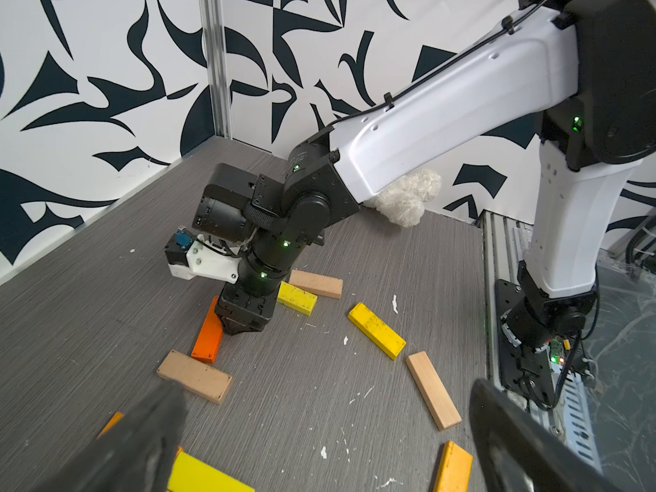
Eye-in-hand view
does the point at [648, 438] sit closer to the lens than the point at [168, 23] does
Yes
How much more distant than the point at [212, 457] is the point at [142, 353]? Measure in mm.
60 mm behind.
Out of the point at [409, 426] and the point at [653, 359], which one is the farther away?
Probably the point at [653, 359].
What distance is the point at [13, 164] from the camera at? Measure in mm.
Looks like 423 mm.
